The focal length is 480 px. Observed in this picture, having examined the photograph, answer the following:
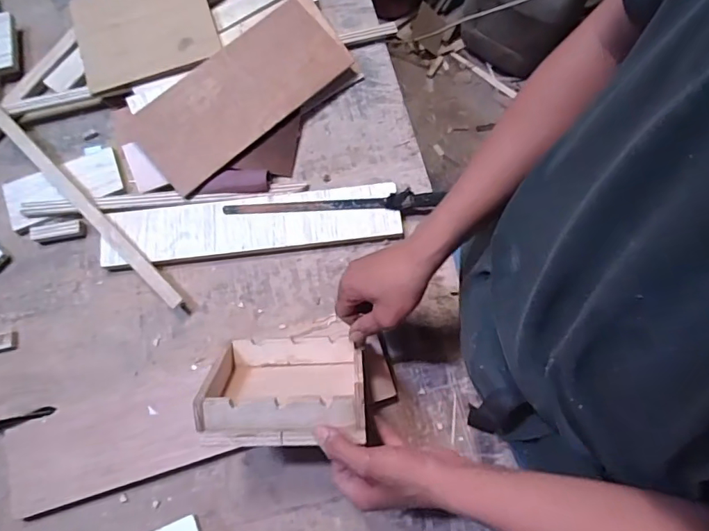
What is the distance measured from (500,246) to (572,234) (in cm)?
10.7

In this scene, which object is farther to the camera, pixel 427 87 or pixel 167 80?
pixel 427 87

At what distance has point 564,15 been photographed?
1338 mm

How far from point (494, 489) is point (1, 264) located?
0.67 m

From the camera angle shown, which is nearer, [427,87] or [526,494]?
[526,494]

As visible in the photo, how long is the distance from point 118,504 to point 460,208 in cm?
51.6

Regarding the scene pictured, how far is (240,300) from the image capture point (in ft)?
2.07

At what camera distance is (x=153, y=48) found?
70.0 centimetres

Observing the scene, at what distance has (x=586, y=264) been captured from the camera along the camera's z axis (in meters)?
0.28

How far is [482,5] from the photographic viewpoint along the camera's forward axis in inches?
54.98

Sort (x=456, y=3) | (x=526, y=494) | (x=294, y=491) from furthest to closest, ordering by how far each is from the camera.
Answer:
(x=456, y=3)
(x=294, y=491)
(x=526, y=494)

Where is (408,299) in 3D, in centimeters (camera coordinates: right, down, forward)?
(5.2, 3.2, 46.5)

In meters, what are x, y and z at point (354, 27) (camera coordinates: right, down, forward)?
(-0.001, -0.379, 0.742)

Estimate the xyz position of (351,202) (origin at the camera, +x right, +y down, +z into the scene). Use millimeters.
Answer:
(-5, -86, 639)

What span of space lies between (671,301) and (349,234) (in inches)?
17.19

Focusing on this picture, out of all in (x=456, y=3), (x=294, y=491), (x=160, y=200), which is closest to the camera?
(x=294, y=491)

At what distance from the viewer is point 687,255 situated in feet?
0.73

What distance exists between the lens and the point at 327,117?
27.69 inches

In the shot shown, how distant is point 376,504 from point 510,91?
1473 millimetres

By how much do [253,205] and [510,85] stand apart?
4.136 feet

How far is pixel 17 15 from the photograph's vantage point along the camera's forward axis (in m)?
0.76

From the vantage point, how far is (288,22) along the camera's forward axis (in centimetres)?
68.3

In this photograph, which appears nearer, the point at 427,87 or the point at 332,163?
the point at 332,163
